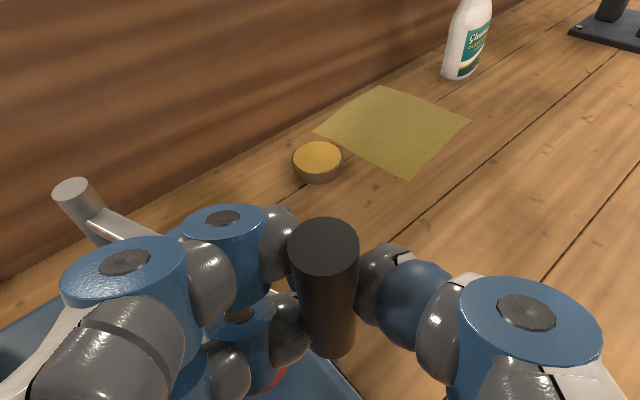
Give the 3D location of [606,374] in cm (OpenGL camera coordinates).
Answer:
(5.0, -3.0, -6.1)

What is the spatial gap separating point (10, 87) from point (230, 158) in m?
0.283

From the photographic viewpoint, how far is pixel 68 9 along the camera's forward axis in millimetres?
345

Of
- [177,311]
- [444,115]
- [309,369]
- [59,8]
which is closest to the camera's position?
[177,311]

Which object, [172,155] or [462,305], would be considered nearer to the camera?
[462,305]

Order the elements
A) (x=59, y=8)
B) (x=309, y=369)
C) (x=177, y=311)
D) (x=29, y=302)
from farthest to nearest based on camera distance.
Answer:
1. (x=29, y=302)
2. (x=59, y=8)
3. (x=309, y=369)
4. (x=177, y=311)

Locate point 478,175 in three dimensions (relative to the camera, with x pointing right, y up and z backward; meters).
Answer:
(0.234, 0.036, -0.521)

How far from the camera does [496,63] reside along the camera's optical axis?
0.748m

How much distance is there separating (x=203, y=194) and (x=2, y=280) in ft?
0.861

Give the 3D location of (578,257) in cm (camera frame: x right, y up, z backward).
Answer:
(30.6, -6.8, -41.9)

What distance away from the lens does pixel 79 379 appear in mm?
48

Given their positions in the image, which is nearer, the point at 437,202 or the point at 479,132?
the point at 437,202

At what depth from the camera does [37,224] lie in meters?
0.433

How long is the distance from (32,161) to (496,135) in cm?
64.2

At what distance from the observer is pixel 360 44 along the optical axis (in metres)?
0.636

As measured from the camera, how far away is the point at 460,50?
65.4 cm

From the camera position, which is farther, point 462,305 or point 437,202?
point 437,202

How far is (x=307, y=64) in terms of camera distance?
0.580 m

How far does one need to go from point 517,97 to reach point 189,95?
1.870 feet

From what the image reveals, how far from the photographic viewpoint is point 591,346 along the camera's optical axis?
65 mm

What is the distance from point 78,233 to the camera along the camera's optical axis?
475 mm

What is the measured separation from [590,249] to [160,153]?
565 millimetres

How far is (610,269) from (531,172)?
0.547 ft
